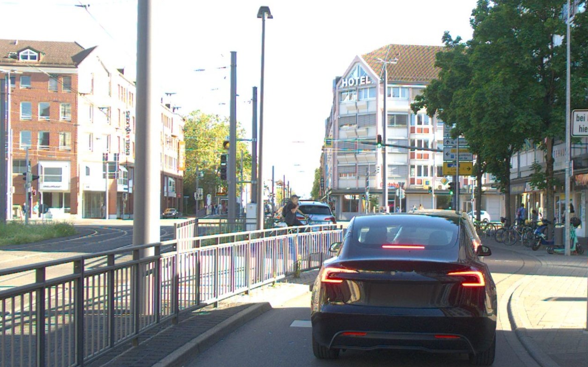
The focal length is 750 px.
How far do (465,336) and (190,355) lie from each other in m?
2.65

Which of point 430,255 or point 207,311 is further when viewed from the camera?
point 207,311

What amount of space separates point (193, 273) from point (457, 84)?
89.1 ft

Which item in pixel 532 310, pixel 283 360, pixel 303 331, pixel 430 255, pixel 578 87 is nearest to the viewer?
pixel 430 255

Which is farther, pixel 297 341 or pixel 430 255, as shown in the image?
pixel 297 341

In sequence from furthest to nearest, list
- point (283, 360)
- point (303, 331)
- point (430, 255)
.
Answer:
point (303, 331) → point (283, 360) → point (430, 255)

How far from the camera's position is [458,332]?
21.8 ft

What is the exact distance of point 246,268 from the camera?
11.4 metres

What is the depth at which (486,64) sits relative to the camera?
3134 centimetres

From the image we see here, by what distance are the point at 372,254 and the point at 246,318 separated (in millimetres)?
3343

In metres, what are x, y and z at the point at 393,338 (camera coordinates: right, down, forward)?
(0.90, 1.34, 6.74)

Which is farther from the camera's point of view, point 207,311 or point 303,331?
point 207,311

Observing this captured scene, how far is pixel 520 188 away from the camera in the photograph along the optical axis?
44.1 m

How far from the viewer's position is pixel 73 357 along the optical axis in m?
6.27

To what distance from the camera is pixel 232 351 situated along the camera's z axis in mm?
7928

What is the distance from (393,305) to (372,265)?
397 mm

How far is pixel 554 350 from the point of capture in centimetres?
787

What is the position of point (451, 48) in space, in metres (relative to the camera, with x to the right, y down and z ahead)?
(8.03, -6.55, 38.01)

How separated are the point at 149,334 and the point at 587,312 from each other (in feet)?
20.9

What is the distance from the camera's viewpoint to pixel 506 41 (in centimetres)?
2721

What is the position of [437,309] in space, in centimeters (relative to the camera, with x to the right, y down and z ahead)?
(129, 108, 670)

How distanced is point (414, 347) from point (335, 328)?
2.43 ft

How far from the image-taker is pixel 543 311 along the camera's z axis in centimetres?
1079
